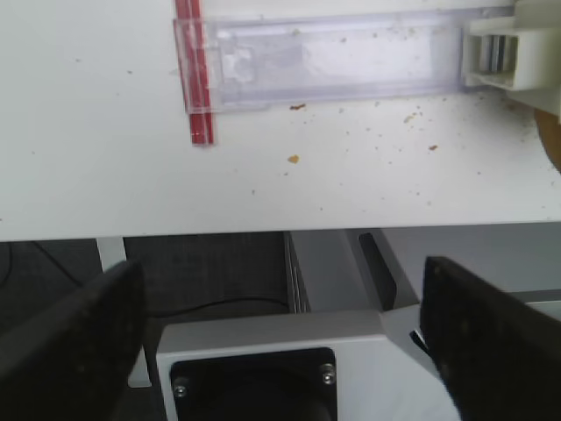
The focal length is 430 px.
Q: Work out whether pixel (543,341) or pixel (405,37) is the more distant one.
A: pixel (405,37)
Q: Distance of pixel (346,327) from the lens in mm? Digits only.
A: 224
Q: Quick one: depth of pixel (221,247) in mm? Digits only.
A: 1070
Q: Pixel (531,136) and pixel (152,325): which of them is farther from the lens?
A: pixel (152,325)
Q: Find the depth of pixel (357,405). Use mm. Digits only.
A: 234
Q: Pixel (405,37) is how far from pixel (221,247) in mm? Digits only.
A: 931
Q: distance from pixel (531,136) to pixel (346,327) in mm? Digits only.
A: 130
